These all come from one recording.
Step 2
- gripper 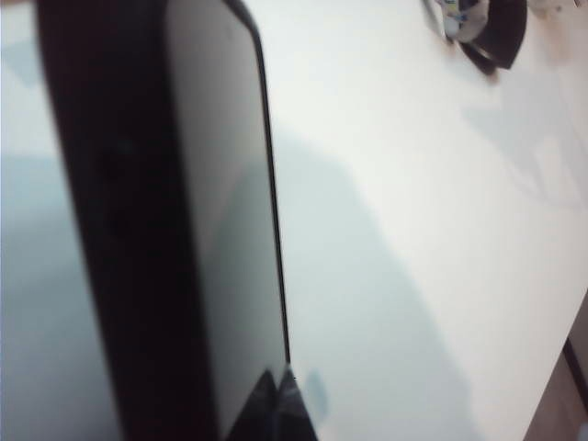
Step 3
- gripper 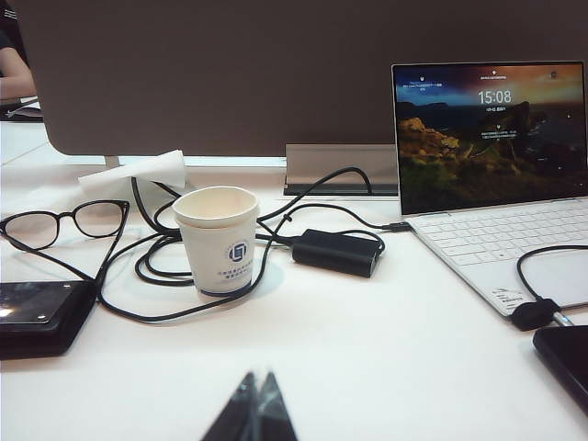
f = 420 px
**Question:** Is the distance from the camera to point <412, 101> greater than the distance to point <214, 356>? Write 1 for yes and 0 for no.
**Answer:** 1

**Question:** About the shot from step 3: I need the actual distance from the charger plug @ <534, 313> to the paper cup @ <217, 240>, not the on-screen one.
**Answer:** 27.9 cm.

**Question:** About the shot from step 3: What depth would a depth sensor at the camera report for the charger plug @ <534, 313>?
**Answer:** 36.0 cm.

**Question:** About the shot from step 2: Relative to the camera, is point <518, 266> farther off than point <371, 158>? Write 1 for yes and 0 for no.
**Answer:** 1

